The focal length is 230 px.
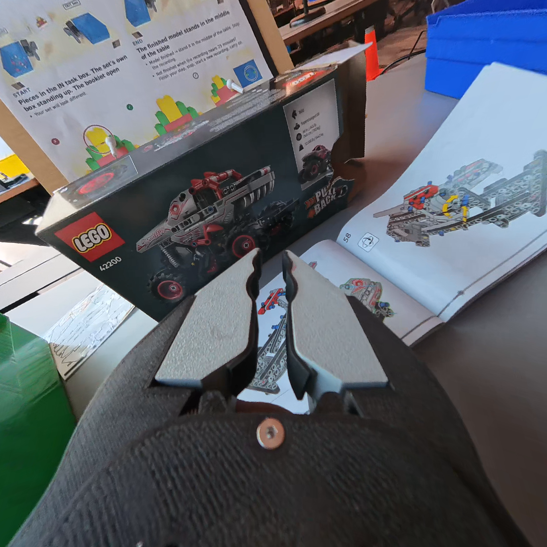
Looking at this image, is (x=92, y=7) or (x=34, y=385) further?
(x=92, y=7)

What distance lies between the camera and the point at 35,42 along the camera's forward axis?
23.0cm

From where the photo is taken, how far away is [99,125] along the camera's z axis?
25.7cm

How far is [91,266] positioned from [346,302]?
7.56 inches

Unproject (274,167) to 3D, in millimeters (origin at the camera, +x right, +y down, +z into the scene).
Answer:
(1, -97, 211)

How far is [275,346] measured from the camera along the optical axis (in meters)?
0.20

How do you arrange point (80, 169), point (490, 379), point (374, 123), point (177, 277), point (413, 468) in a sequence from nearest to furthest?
1. point (413, 468)
2. point (490, 379)
3. point (177, 277)
4. point (80, 169)
5. point (374, 123)

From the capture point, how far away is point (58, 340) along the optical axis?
29.4cm

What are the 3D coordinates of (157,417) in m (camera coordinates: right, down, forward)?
(-0.028, 0.035, 0.056)

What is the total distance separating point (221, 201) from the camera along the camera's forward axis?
0.665ft

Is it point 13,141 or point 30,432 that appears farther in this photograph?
point 13,141

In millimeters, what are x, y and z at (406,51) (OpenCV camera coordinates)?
(1723, -2885, 2982)

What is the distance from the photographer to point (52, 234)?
15.5 cm

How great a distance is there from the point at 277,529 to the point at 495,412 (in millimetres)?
169

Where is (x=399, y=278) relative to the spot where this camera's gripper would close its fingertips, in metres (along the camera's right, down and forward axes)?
(0.108, 0.019, 0.045)

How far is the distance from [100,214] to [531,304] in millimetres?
317

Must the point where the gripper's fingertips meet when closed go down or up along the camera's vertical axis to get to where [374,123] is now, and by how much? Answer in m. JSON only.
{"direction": "up", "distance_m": 0.260}

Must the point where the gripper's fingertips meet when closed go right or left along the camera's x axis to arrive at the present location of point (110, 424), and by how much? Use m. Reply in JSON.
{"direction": "left", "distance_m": 0.039}

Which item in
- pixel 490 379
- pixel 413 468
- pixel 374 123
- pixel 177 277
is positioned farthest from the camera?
pixel 374 123

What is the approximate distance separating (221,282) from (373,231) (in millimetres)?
179

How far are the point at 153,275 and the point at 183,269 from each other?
2.7cm

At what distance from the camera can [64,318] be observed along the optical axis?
1.048 feet

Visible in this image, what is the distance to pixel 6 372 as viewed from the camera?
7.48 inches

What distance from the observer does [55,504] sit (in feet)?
0.14

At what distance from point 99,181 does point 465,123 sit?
12.36 inches

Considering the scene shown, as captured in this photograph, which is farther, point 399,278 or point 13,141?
point 13,141

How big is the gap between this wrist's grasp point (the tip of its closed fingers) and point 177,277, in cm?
11.8
